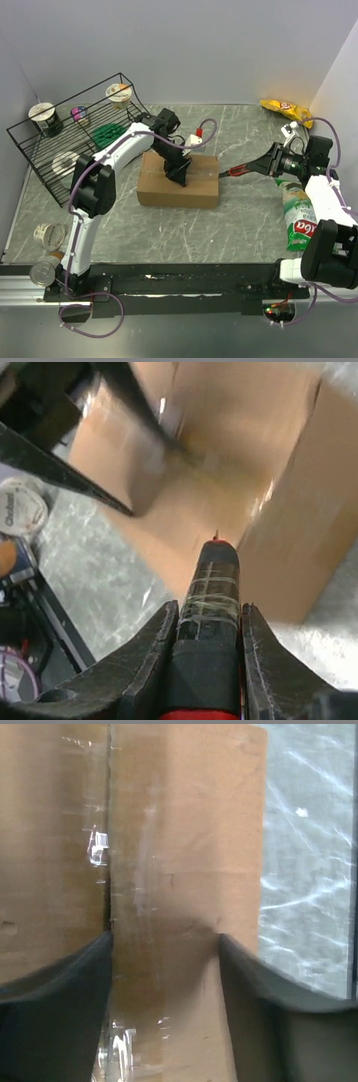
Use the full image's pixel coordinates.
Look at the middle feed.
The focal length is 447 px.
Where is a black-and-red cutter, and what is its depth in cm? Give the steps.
Location: (209, 676)
Opposite edges: (165, 686), (239, 685)
Apparent size = √((239 − 165)² + (686 − 685)²) = 74 px
True size ≈ 1.9 cm
Distance from the camera = focal length × true size / apparent size = 447 × 1.9 / 74 = 11.5 cm
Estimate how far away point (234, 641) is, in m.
0.123
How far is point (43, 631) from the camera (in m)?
0.660
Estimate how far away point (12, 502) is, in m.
0.704
